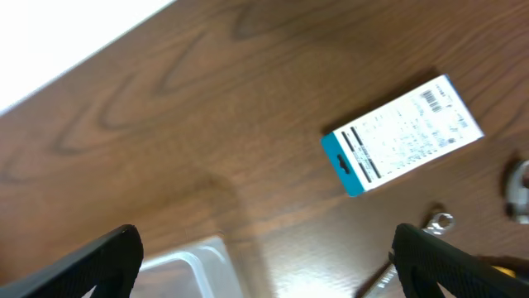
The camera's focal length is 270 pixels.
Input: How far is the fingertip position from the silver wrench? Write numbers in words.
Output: Twenty-nine centimetres
